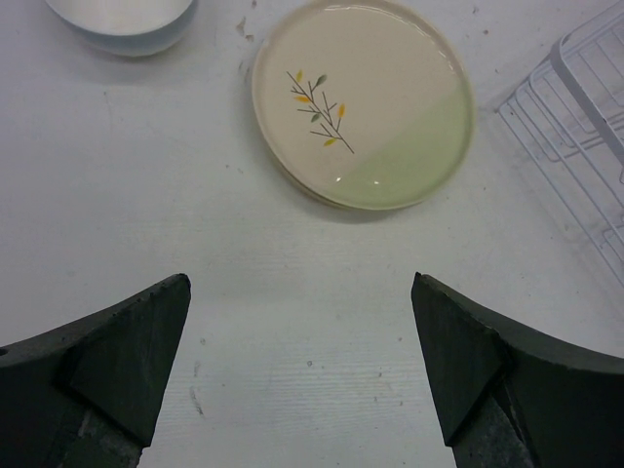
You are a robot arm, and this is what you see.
In the pointing direction, the distance still to close between the jaws and the cream plate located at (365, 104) is 24 cm.
In the pointing direction, the distance still to close between the jaws and the bowl located at (133, 34) is 22 cm.
In the pointing direction, the distance still to close between the jaws and the dish rack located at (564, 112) is 30 cm.
Lining my fingers up with the cream plate takes a sideways move of 5 cm to the right.
